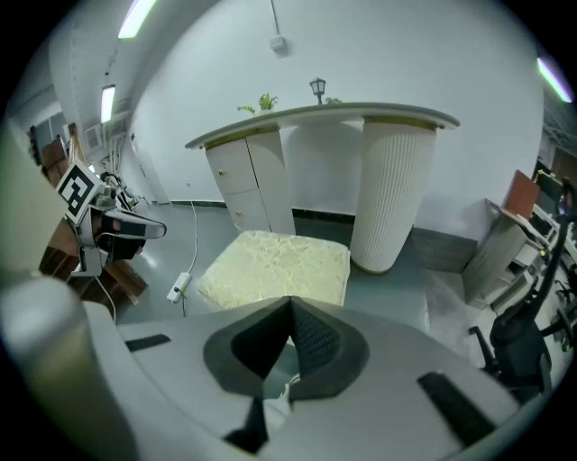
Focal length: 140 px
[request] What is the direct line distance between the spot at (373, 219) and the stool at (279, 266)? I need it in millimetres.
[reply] ~462 millimetres
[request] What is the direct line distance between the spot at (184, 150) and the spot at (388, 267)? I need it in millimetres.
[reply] ~2382 millimetres
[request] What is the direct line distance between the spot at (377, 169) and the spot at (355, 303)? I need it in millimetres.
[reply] ~612 millimetres
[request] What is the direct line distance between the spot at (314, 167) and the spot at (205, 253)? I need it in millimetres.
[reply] ~1125 millimetres
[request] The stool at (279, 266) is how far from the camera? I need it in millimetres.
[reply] ~313 millimetres
